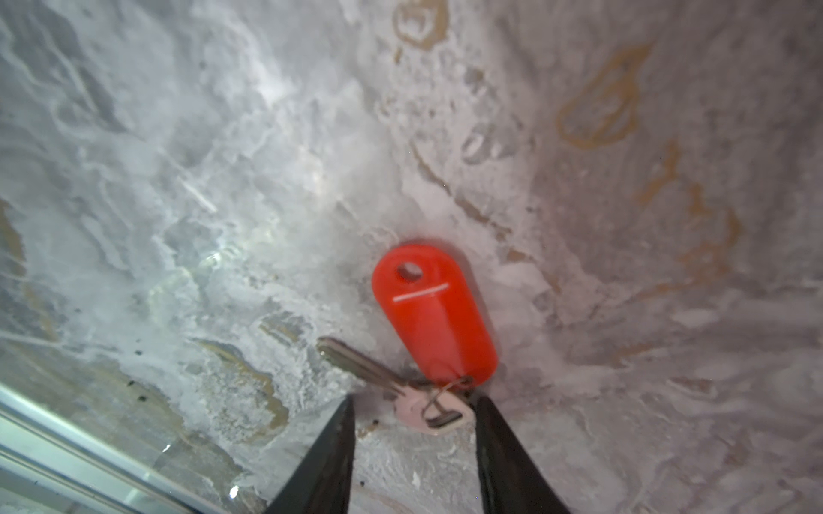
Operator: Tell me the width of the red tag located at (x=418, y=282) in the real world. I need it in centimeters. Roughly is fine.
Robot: 2 cm
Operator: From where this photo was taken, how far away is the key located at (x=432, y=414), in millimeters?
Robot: 94 mm
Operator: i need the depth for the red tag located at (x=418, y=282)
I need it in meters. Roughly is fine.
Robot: 0.07 m
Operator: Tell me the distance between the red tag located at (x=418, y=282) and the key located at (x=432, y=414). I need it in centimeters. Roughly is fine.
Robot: 5 cm
